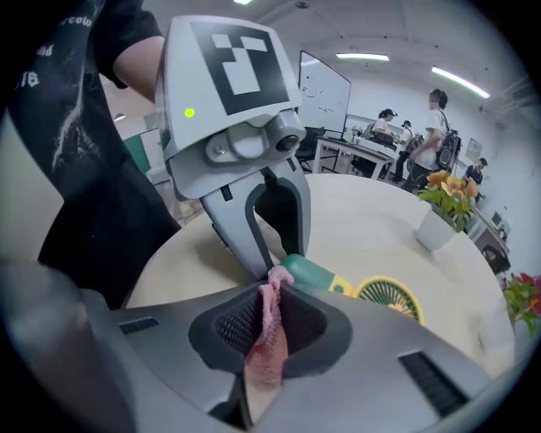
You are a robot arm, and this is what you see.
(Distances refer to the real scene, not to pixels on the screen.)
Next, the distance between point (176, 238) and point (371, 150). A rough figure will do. The distance from point (176, 238) to point (371, 150) is 180 cm.
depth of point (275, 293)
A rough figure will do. Point (275, 293) sits 8 cm from the camera.
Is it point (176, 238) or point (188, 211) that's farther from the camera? Of point (176, 238) and point (188, 211), the one with the larger depth is point (188, 211).
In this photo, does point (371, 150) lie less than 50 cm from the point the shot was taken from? nope
